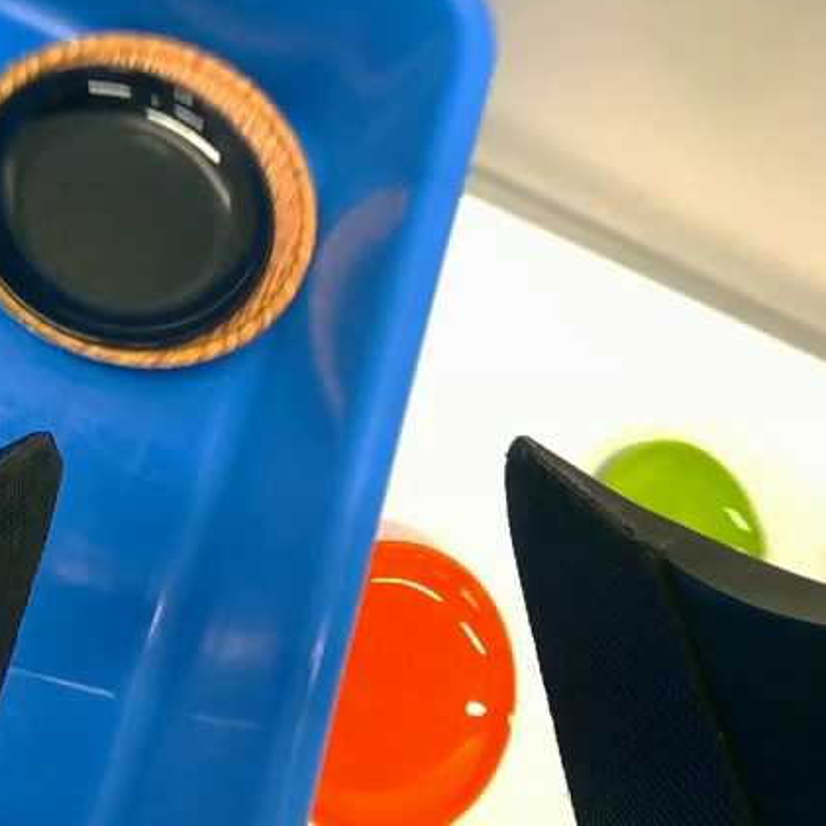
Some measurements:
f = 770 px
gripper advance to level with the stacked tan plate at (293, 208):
10 inches
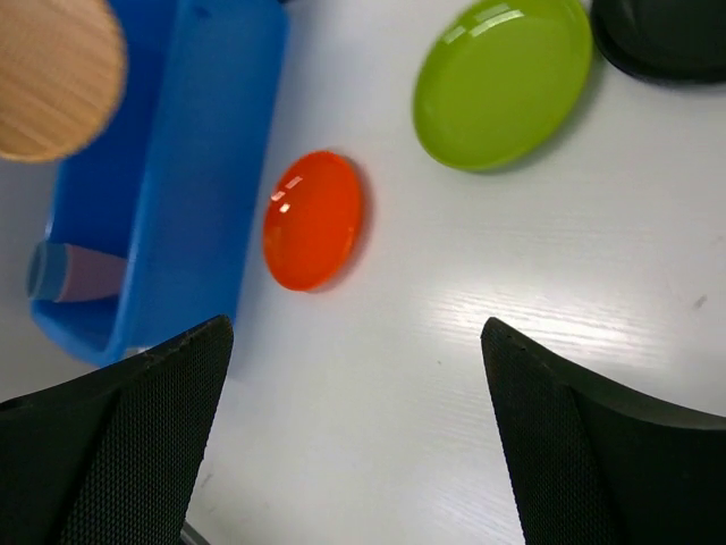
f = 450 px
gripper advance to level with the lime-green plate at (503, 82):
10 inches
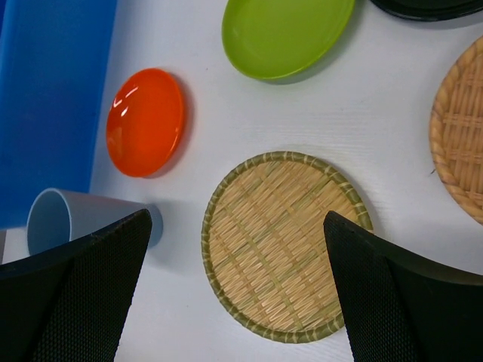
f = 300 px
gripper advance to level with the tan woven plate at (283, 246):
2 inches
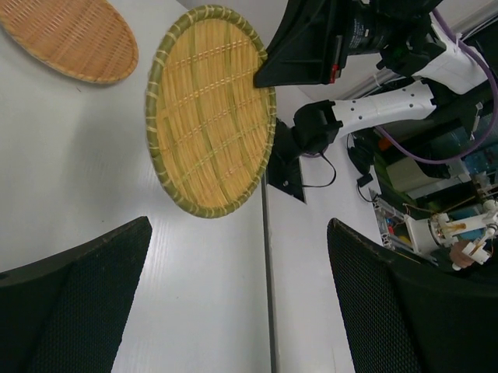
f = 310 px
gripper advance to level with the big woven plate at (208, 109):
5 inches
